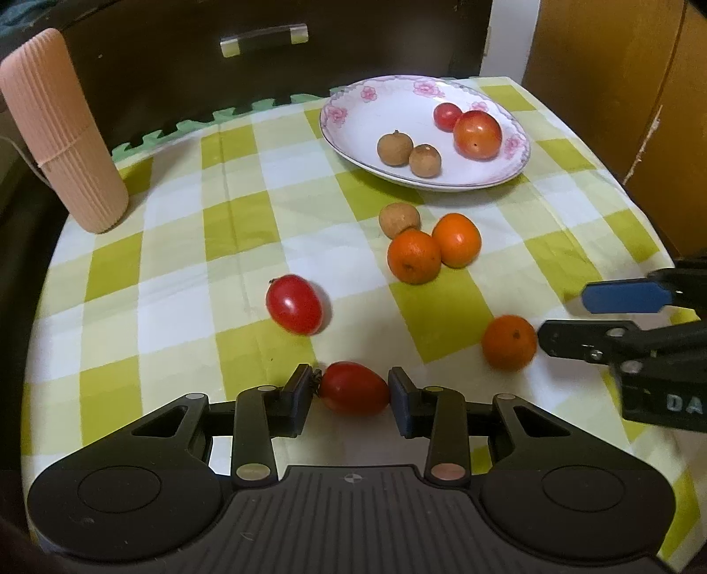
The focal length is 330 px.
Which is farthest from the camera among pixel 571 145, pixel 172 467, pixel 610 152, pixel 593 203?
pixel 610 152

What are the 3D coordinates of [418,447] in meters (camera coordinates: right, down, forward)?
(0.034, 0.078, 0.160)

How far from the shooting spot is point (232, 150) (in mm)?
282

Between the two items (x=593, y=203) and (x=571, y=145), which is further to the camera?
(x=571, y=145)

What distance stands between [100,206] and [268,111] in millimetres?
204

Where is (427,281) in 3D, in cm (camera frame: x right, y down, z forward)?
(4.9, -1.1, 21.1)

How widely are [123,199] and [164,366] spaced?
169mm

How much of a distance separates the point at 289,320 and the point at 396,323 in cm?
6.4

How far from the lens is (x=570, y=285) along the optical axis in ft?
0.684

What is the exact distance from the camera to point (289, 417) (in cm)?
10.3

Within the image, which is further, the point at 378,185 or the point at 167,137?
the point at 167,137

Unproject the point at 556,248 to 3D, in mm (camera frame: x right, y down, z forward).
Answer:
(161, -40, 225)

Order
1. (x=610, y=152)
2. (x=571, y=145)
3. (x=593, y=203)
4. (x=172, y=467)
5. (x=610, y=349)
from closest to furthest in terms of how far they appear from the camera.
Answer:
(x=172, y=467) < (x=610, y=349) < (x=593, y=203) < (x=571, y=145) < (x=610, y=152)

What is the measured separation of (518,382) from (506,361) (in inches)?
0.86

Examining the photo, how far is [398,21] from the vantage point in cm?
27.8

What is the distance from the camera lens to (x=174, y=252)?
0.729 ft

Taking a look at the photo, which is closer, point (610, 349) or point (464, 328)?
point (610, 349)

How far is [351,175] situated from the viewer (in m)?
0.262

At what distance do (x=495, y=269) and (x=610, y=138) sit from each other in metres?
0.693

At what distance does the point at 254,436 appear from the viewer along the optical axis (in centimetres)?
7.6

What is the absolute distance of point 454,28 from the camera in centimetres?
29.0

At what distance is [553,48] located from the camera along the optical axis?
0.567 m

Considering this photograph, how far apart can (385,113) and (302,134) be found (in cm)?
8.5
